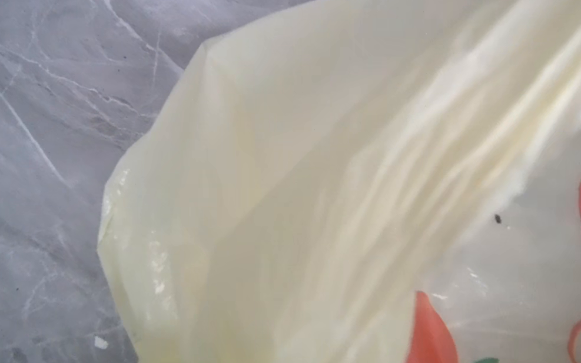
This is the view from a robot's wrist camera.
Prompt: Report the depth value at the spot at x=127, y=1. Give it in centimetres. Roughly is fine. Number only.
Response: 22

Prompt: Who's farther from the camera here, the spot at x=47, y=44 or the spot at x=0, y=172?
Response: spot at x=47, y=44

Prompt: Say the depth of the spot at x=451, y=338. Give it in centimetres. Roughly is fine. Number only.
Response: 17

Prompt: depth of the spot at x=492, y=306
Give it in centimetres. Roughly is fine. Number only.
Response: 18

Prompt: distance camera the spot at x=498, y=295
Give it in centimetres. Roughly is fine. Number only.
Response: 19

Prompt: does the camera sit more than 9.4 cm from the spot at x=105, y=46
Response: Yes

Prompt: What's the straight distance from the spot at x=451, y=338 over to the spot at x=105, y=46? Give it in centimetres. Roughly is fine. Number only.
Response: 21

